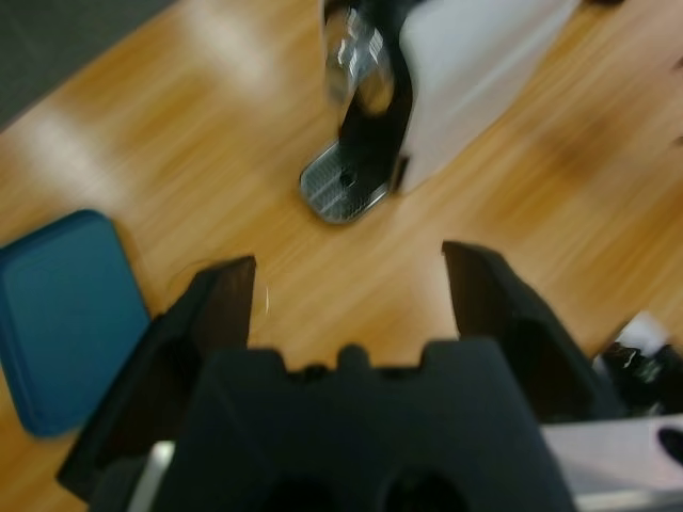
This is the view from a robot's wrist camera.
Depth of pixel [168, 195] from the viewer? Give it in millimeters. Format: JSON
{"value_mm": 371}
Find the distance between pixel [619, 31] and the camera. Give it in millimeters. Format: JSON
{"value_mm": 415}
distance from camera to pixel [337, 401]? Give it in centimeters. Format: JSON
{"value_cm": 4.9}
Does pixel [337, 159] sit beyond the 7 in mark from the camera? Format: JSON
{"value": true}
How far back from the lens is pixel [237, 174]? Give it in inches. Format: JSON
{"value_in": 14.8}
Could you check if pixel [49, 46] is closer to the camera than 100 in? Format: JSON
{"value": true}
